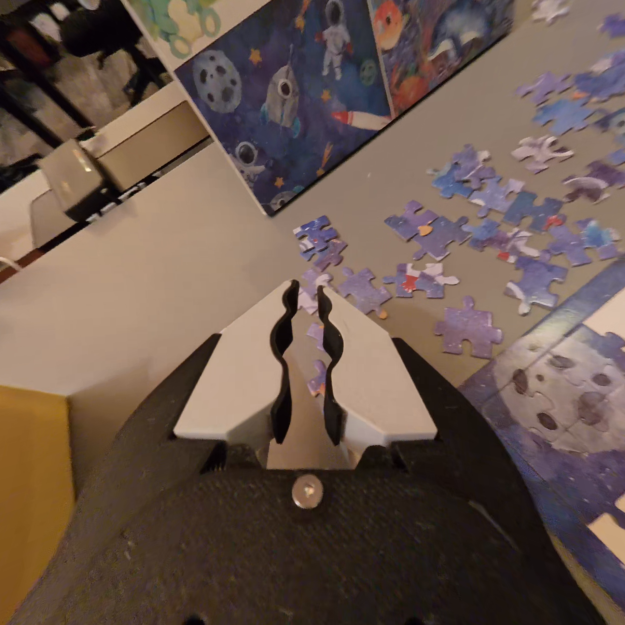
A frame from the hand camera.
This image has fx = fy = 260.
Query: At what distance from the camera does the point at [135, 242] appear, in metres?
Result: Maybe 0.273 metres.
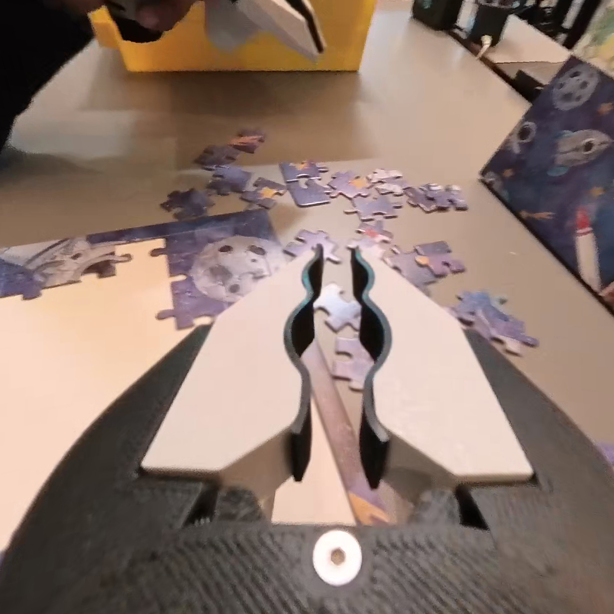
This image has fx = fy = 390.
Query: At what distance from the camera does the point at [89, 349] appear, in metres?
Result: Maybe 0.231 metres.
